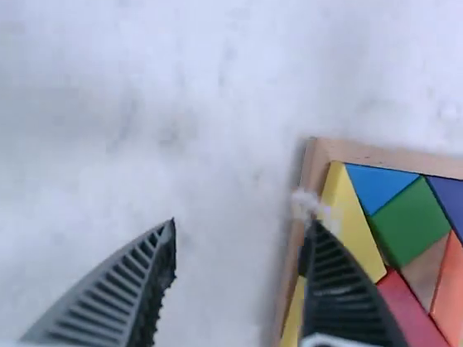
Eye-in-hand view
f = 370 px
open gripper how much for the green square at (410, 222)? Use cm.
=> 3.7cm
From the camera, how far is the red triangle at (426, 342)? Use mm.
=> 206mm
